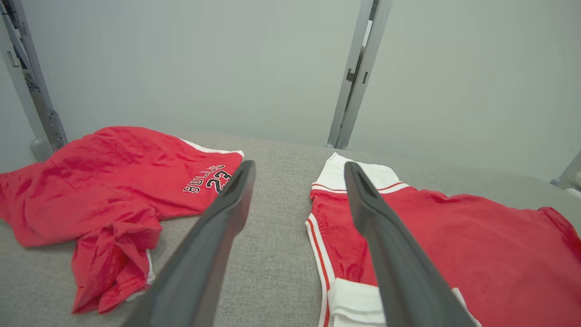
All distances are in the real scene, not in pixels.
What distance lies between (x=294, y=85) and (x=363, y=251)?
57.2 centimetres

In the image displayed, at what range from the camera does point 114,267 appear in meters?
0.170

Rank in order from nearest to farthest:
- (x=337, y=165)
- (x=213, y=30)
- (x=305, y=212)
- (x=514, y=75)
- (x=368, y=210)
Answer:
(x=368, y=210) < (x=305, y=212) < (x=337, y=165) < (x=213, y=30) < (x=514, y=75)

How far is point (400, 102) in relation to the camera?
0.729 metres

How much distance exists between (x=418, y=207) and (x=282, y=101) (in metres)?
0.529

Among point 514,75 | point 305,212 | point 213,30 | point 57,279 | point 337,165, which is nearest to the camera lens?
point 57,279

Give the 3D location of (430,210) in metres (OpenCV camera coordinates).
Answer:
(0.203, 0.078, 0.318)

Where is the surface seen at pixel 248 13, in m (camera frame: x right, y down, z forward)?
(-0.115, -0.397, 0.607)

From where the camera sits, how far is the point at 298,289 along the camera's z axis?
0.682 feet

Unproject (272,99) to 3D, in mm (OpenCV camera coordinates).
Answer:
(-60, -189, 727)

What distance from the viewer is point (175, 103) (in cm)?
73.4

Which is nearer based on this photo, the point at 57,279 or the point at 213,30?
the point at 57,279

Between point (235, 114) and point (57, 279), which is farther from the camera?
point (235, 114)

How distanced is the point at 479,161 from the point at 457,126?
0.201 metres

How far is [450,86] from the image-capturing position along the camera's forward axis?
701mm

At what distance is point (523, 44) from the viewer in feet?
2.079

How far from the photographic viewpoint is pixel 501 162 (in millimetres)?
844

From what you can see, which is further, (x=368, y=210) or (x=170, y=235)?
(x=170, y=235)

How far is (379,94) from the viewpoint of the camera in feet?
2.348

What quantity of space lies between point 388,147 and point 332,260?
676mm

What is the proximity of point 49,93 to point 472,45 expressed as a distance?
137.6 centimetres

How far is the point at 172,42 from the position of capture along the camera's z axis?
64.1 cm

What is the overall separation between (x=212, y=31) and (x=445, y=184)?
697 mm
